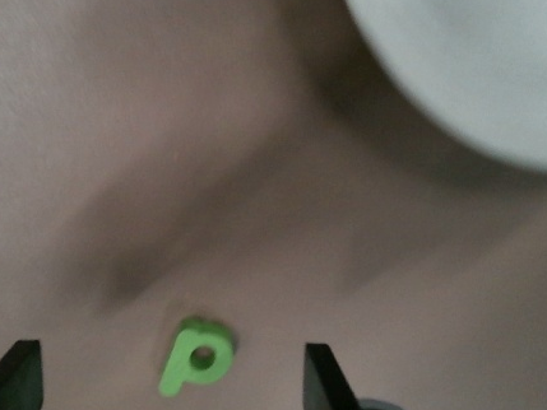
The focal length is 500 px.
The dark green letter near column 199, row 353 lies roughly 4 centimetres from the fingertips.
